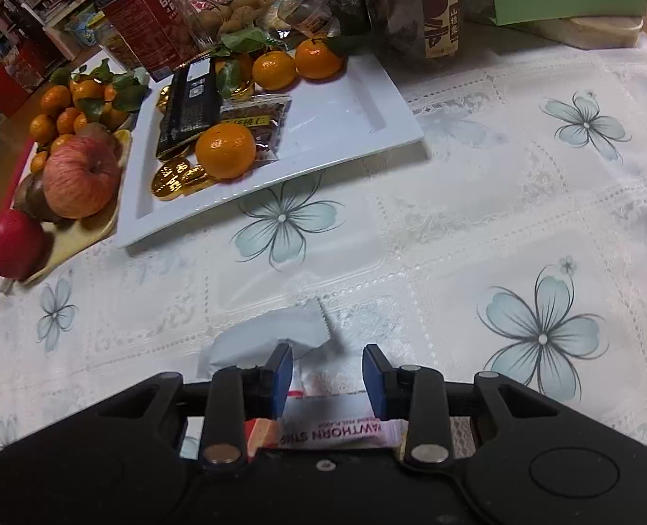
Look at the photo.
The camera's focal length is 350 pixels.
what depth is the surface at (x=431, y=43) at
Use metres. approx. 0.24 m
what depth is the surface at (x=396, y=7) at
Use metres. approx. 0.22 m
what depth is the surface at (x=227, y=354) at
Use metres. approx. 0.18 m
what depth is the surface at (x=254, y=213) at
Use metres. approx. 0.25 m
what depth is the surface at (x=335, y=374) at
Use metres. approx. 0.19 m
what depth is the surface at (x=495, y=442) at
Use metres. approx. 0.06 m
